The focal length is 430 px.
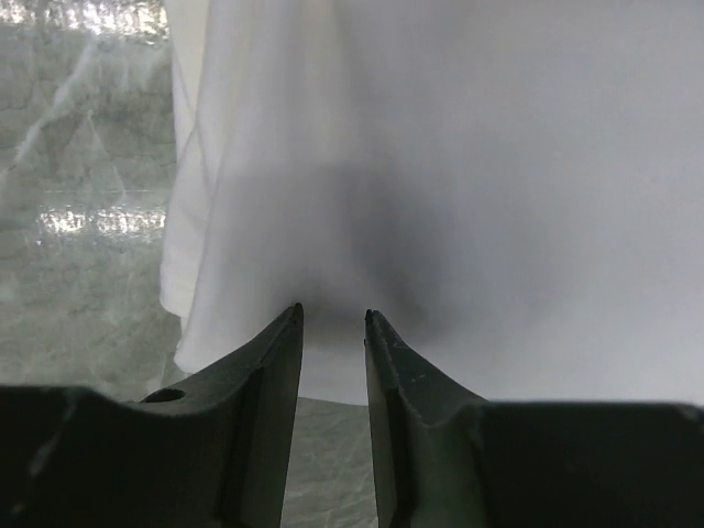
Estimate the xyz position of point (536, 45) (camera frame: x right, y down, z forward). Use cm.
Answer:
(6.3, -7.4, 14.3)

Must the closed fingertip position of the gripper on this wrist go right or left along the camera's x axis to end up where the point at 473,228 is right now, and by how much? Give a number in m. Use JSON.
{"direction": "right", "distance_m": 0.055}

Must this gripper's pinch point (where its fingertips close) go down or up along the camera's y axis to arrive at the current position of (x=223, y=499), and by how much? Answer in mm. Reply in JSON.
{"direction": "down", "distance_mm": 19}

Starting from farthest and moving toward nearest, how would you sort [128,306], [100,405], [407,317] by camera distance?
[407,317] > [128,306] > [100,405]

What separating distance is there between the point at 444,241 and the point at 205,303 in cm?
10.0

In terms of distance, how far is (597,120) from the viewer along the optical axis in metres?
0.160

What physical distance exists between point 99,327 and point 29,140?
0.236ft

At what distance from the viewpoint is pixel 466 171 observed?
0.534ft

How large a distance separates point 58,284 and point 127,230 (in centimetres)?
3.4

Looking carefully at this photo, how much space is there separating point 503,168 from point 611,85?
47 mm

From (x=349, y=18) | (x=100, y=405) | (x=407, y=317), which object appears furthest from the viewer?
(x=407, y=317)

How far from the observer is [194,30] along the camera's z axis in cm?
12.9

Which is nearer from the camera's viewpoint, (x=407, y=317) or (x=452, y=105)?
(x=452, y=105)

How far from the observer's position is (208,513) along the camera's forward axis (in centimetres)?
6.3

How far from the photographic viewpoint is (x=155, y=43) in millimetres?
130

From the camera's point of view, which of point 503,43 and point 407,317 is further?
point 407,317

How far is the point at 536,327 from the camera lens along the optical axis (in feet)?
0.640

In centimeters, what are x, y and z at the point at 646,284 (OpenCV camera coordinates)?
(13.2, 0.8, 19.0)

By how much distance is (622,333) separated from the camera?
20.0cm

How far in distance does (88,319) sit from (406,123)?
5.57 inches

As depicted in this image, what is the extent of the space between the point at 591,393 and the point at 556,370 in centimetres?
2.5

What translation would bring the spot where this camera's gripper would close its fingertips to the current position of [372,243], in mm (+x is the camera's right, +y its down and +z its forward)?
(15, -27, 22)

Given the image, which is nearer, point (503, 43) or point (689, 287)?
point (503, 43)

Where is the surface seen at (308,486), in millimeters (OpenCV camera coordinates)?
(-23, 120, 233)

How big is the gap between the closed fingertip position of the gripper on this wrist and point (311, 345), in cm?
4.5

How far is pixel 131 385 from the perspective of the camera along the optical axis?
183 millimetres

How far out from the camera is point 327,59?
140 millimetres
